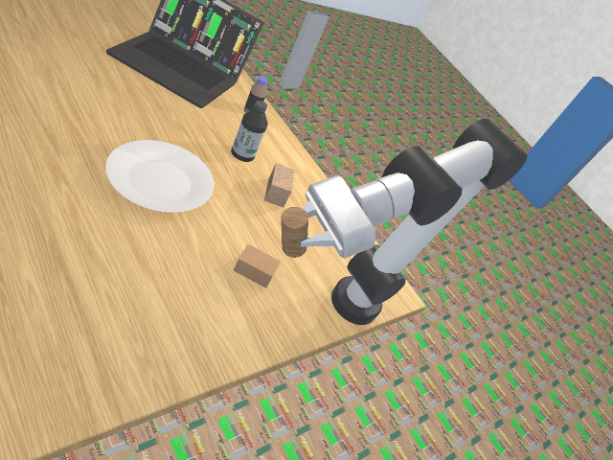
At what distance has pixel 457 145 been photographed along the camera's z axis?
2.994ft

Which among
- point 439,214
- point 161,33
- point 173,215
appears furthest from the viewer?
point 161,33

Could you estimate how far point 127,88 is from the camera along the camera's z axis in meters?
1.38

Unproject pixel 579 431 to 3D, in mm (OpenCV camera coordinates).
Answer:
(1209, 892, 2239)

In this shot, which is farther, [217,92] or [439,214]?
[217,92]

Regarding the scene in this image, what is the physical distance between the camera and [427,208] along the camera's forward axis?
77.0 centimetres

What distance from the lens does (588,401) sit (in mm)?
2397

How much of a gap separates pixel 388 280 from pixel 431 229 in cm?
13.8

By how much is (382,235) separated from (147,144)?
165.8 cm

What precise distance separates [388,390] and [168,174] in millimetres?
1278

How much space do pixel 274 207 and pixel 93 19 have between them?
0.87 metres

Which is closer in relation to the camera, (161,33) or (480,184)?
(480,184)

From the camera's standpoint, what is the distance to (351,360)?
6.640 feet

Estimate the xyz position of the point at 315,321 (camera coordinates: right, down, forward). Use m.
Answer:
(0.019, 0.194, 1.074)

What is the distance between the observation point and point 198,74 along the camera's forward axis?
1.55m

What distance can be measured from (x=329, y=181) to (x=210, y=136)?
69.2 centimetres

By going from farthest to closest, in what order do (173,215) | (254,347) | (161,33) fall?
(161,33) > (173,215) > (254,347)

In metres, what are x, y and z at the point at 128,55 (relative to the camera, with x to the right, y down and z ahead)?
(-0.517, -0.509, 1.473)

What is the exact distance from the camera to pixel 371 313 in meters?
1.10

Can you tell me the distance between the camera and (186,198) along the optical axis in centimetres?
116.7

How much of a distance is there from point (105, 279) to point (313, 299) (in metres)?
0.43

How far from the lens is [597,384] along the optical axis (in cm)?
250.3

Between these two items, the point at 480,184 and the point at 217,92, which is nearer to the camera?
the point at 480,184
